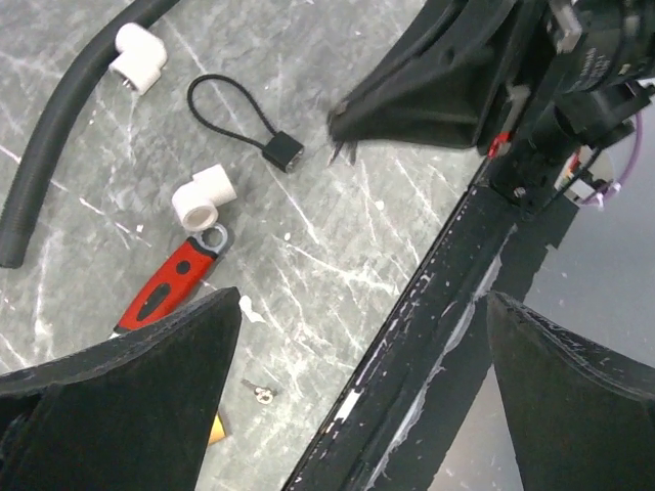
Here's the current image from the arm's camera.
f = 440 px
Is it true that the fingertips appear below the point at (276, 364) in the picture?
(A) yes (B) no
(B) no
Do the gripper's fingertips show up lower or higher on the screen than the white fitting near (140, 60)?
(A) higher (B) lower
(B) lower
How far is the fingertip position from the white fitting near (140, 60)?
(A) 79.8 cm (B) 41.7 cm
(B) 41.7 cm
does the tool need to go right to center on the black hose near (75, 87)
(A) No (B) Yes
(A) No
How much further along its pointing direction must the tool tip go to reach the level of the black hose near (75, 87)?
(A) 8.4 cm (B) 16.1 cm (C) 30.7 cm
(C) 30.7 cm
